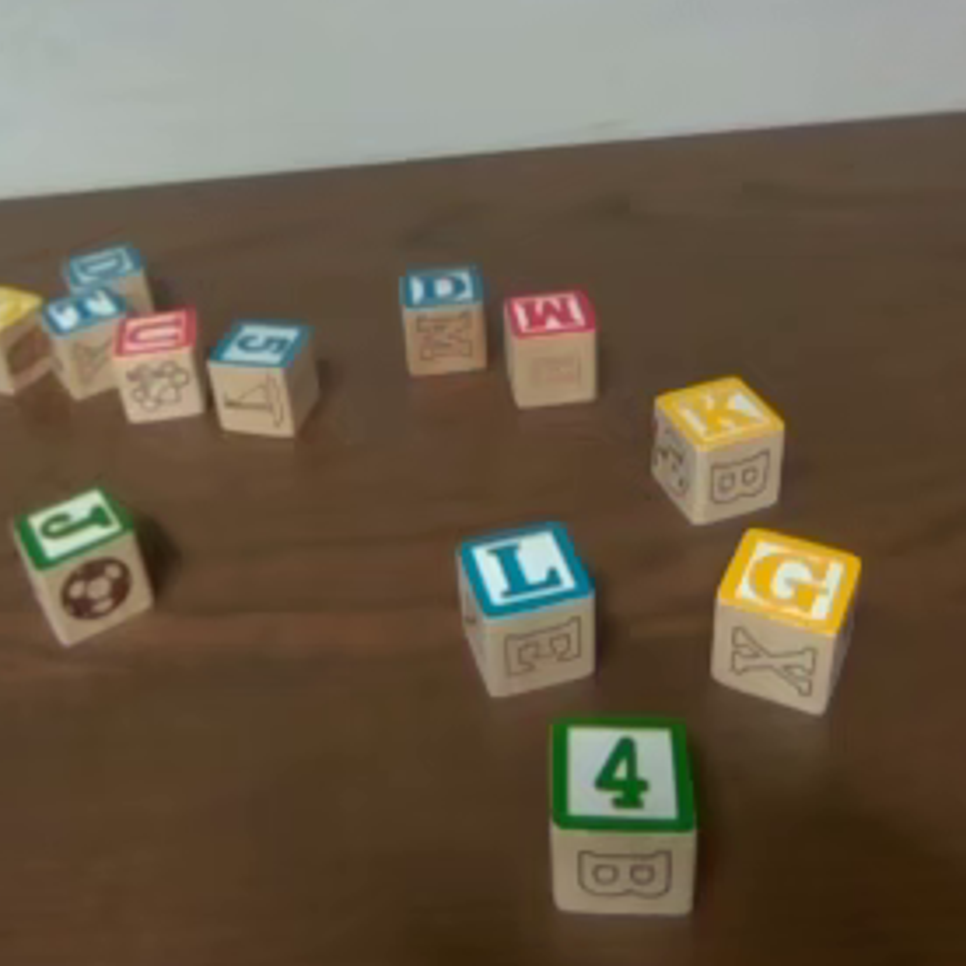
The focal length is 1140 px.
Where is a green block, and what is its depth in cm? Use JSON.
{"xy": [621, 761], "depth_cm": 24.9}
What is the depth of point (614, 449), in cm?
39.1
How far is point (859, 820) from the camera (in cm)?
26.4
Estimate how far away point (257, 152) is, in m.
0.623
